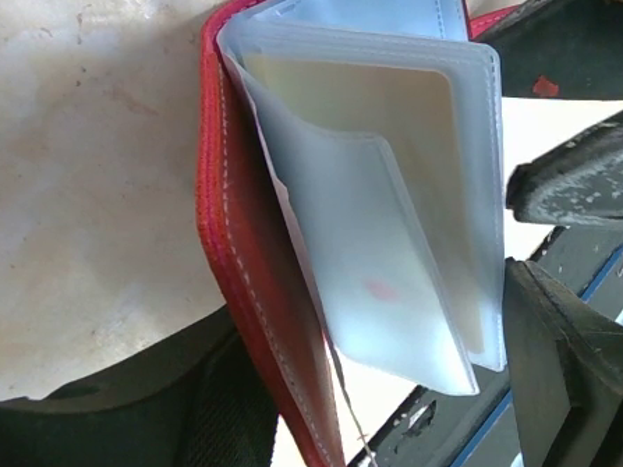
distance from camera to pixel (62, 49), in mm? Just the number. 125
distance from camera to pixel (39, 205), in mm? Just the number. 134
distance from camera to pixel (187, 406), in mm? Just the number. 76
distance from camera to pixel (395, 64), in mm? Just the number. 111
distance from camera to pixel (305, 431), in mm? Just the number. 108
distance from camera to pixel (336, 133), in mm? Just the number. 122
